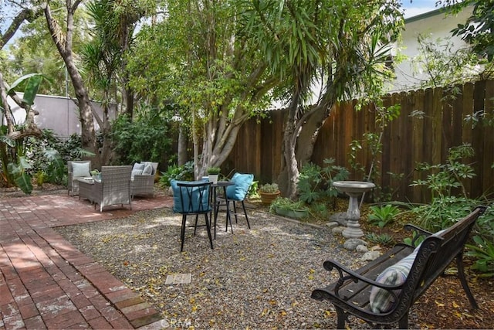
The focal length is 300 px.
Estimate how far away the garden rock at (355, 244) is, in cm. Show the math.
Opposite edges: (343, 244), (367, 244)
Real size ≈ 30.1 cm
Size in the image = 367 - 343 = 24 px
Depth = focal length · real size / size in the image = 300 · 30.1 / 24 = 376.2 cm
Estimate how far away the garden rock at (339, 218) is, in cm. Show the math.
Opposite edges: (329, 218), (347, 218)
Real size ≈ 27.4 cm
Size in the image = 347 - 329 = 18 px
Depth = focal length · real size / size in the image = 300 · 27.4 / 18 = 456.7 cm
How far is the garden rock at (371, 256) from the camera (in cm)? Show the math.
Opposite edges: (362, 256), (380, 255)
Real size ≈ 20.0 cm
Size in the image = √((380 - 362)² + (256 - 255)²) = 18 px
Depth = focal length · real size / size in the image = 300 · 20.0 / 18 = 333.3 cm
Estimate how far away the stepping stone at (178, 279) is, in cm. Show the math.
Opposite edges: (165, 279), (191, 278)
Real size ≈ 24.9 cm
Size in the image = √((191 - 165)² + (279 - 278)²) = 26 px
Depth = focal length · real size / size in the image = 300 · 24.9 / 26 = 287.3 cm
